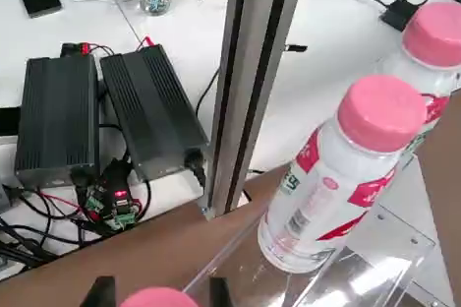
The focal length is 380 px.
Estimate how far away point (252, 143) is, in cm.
42.4
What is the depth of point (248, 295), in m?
0.351
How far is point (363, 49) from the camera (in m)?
0.784
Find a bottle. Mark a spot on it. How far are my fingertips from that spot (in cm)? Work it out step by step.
Where the fingertips would meet: at (163, 296), depth ≈ 15.6 cm
Bottle: at (444, 31), depth ≈ 21.6 cm
Ahead = object depth − fingertip depth = 21.6 − 15.6 = 6.0 cm
Right of the fingertips ≈ 15.8 cm
Down from the fingertips ≈ -13.1 cm
Total distance = √(ahead² + right² + down²) = √(6.0² + 15.8² + (-13.1)²) = 21.4 cm
